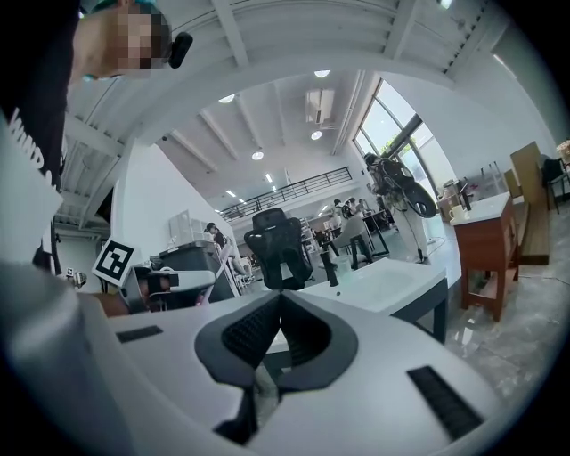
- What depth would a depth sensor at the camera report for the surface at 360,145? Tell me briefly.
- Approximately 5.00 m.
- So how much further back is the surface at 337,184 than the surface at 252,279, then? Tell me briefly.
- My estimate is 2.08 m.
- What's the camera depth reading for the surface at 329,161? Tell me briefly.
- I'd say 6.41 m.
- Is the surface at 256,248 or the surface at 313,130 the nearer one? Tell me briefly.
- That would be the surface at 256,248.
